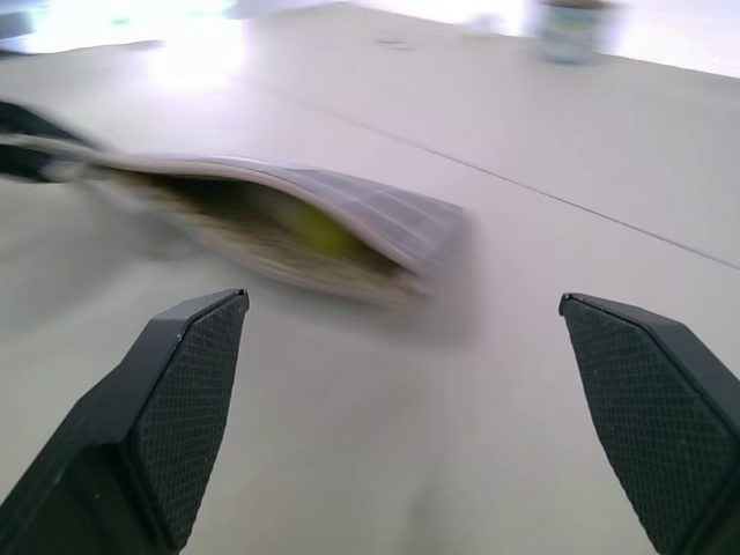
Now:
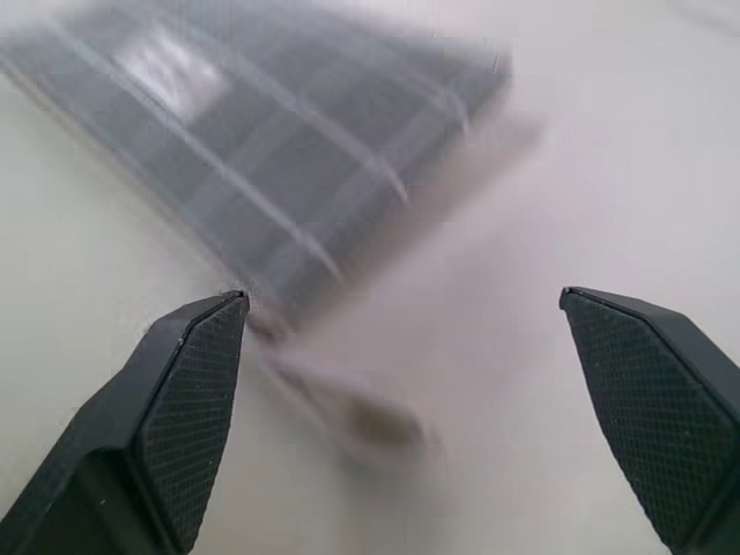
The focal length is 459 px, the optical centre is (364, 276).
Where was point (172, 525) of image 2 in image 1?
on the gripper
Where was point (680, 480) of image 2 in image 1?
on the gripper
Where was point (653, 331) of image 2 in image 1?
on the gripper
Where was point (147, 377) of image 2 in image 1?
on the gripper
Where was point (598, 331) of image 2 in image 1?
on the gripper
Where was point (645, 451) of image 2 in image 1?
on the gripper
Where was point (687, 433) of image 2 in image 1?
on the gripper
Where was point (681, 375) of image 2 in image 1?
on the gripper
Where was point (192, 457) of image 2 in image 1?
on the gripper
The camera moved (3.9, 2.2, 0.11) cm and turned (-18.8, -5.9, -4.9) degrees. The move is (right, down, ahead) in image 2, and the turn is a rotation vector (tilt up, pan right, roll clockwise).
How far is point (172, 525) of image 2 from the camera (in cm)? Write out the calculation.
Same point in image 1: it moves with the camera, so can't triangulate
Depth by eye ≈ 6.2 cm
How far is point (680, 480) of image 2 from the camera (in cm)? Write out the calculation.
Same point in image 1: it moves with the camera, so can't triangulate
Depth by eye ≈ 6.5 cm
